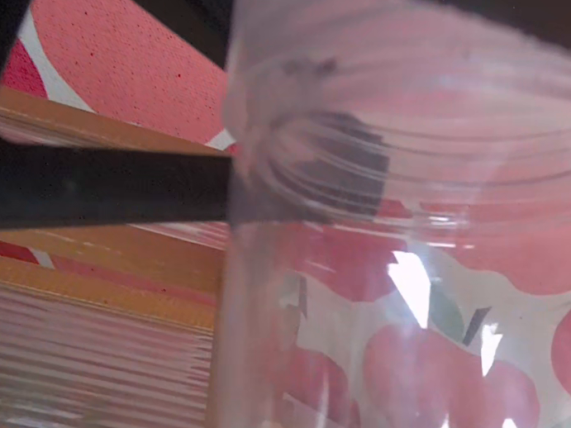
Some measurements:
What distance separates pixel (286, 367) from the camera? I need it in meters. 0.083 m.
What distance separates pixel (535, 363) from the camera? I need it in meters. 0.088 m.
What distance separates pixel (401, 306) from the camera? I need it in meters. 0.088 m.
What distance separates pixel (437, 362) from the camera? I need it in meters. 0.081 m.
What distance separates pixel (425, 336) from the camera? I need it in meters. 0.085 m.
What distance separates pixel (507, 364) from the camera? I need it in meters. 0.085 m.
